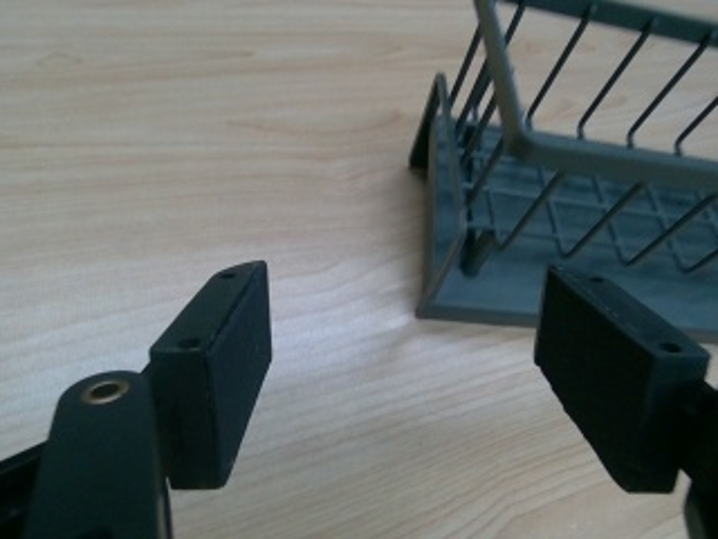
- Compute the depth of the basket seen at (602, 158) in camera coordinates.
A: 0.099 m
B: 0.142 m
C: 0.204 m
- B
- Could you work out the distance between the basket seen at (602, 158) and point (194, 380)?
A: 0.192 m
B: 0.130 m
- B
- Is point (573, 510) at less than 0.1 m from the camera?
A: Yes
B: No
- B
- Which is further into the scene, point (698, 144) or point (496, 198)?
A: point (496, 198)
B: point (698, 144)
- B
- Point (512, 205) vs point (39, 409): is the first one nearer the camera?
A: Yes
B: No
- B
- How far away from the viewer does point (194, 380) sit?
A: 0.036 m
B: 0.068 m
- B
